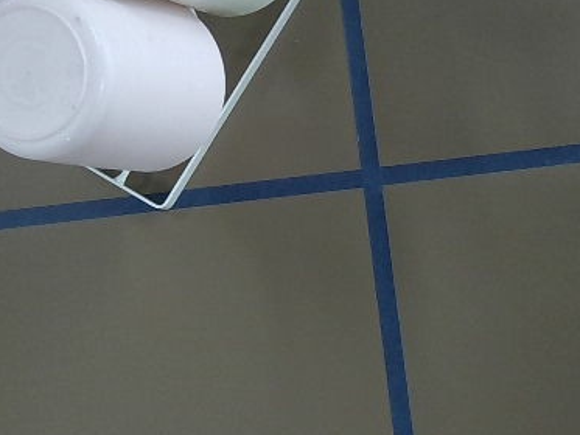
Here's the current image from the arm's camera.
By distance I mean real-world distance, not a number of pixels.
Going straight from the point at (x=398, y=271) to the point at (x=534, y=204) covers 0.08 m.
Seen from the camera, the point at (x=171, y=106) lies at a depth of 0.27 m.
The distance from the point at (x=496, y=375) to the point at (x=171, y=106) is 0.22 m.
